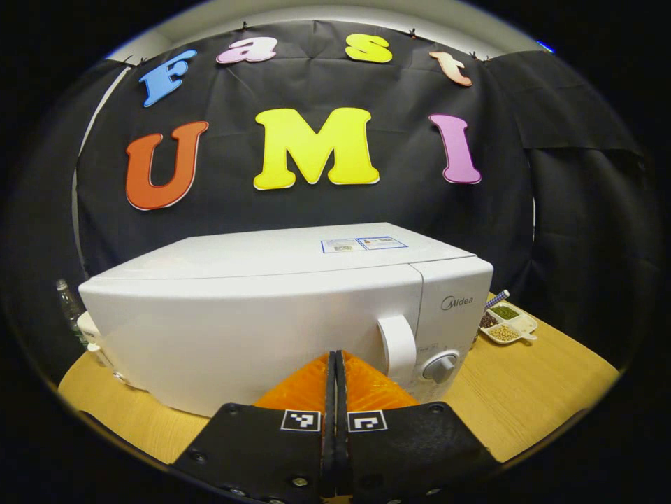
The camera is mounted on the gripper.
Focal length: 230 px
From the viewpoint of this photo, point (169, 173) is 46 cm away.
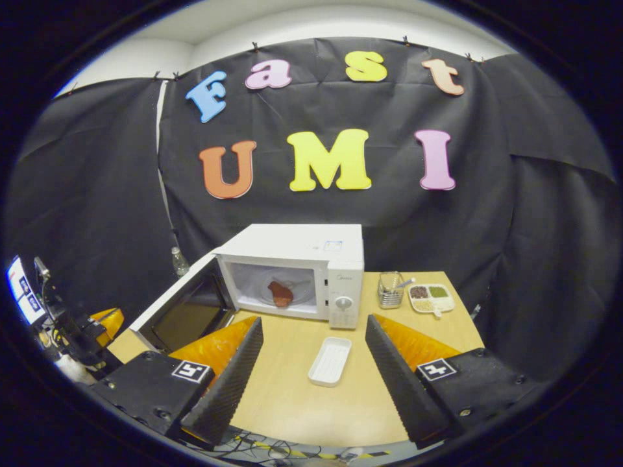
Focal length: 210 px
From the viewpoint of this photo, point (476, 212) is 75 cm away.
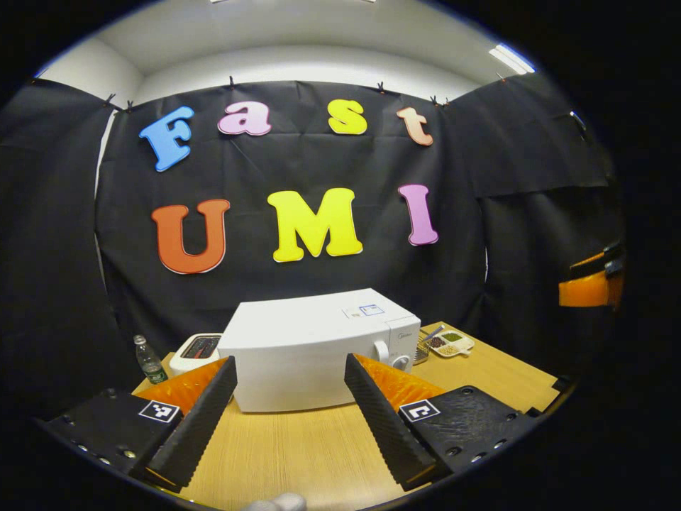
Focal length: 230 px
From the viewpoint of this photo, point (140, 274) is 56 cm away.
